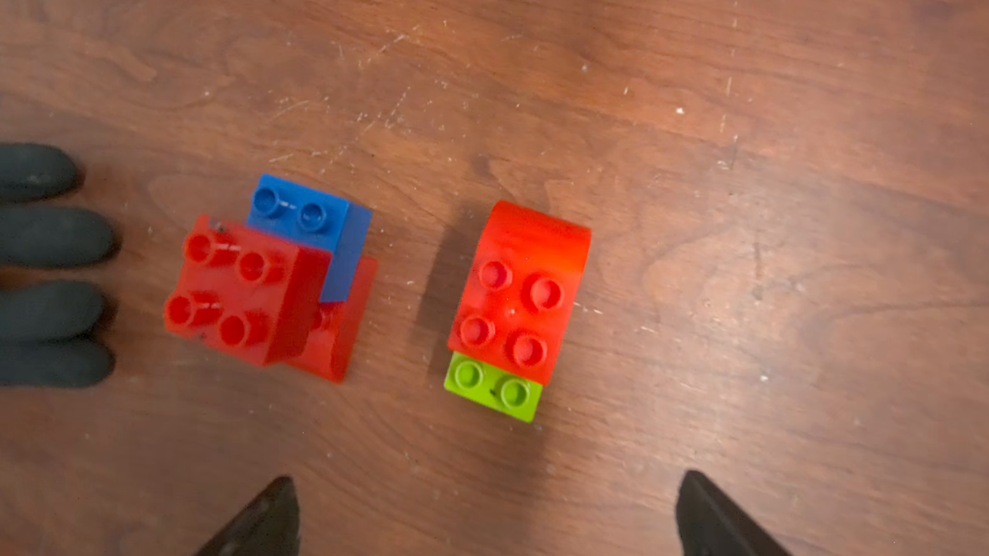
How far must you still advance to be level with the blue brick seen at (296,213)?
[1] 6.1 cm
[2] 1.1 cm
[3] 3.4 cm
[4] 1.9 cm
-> 1
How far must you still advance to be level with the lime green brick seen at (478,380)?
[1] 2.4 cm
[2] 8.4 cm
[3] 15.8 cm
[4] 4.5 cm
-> 4
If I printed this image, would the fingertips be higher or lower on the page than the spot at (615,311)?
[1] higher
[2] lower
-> 2
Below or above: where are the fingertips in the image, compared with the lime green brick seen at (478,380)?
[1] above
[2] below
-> 2
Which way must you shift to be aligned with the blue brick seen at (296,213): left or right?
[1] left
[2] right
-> 1
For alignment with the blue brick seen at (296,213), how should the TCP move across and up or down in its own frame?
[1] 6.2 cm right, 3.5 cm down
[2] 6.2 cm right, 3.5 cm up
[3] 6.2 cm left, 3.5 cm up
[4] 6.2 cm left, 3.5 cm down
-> 3
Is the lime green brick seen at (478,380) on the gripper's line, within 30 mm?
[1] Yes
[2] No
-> 1
